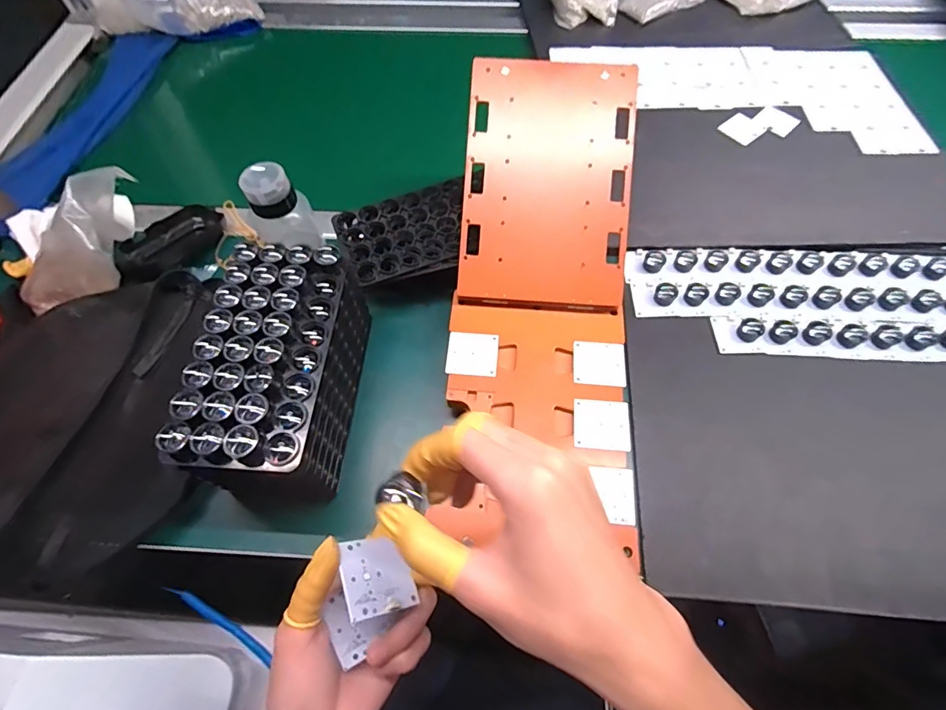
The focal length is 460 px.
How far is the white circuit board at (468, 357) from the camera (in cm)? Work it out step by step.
Edge pixels: (446, 354), (498, 354)
Actual span ≈ 4.9 cm
Span in the image = 498 - 446 = 52 px
Depth = focal length · actual span / span in the image = 460 · 4.9 / 52 = 43.3 cm
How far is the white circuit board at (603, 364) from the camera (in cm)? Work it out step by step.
Edge pixels: (572, 364), (625, 364)
Actual span ≈ 4.9 cm
Span in the image = 625 - 572 = 53 px
Depth = focal length · actual span / span in the image = 460 · 4.9 / 53 = 42.5 cm
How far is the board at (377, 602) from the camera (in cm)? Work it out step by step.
Edge pixels: (356, 540), (356, 665)
Actual span ≈ 7.5 cm
Span in the image = 665 - 540 = 125 px
Depth = focal length · actual span / span in the image = 460 · 7.5 / 125 = 27.6 cm
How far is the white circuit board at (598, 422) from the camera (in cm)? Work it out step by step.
Edge pixels: (573, 425), (630, 425)
Actual span ≈ 5.0 cm
Span in the image = 630 - 573 = 57 px
Depth = focal length · actual span / span in the image = 460 · 5.0 / 57 = 40.4 cm
